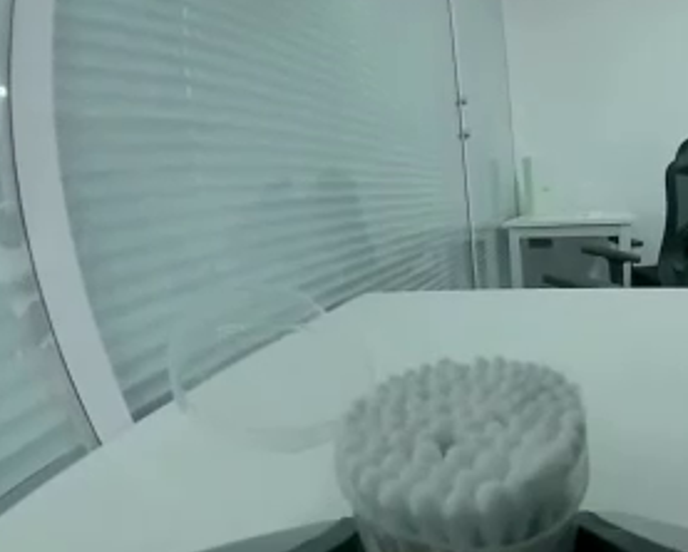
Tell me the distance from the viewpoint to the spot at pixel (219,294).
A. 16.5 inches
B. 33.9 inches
A
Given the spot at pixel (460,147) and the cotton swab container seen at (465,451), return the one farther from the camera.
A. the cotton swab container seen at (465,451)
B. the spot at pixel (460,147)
B
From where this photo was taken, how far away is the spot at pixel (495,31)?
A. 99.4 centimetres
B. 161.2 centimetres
B
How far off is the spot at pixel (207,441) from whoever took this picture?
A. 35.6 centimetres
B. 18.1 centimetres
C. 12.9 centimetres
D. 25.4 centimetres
D
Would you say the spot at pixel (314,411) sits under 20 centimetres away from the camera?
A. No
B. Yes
A
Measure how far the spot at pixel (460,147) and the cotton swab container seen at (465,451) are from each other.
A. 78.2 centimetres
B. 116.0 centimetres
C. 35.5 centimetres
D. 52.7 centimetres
B
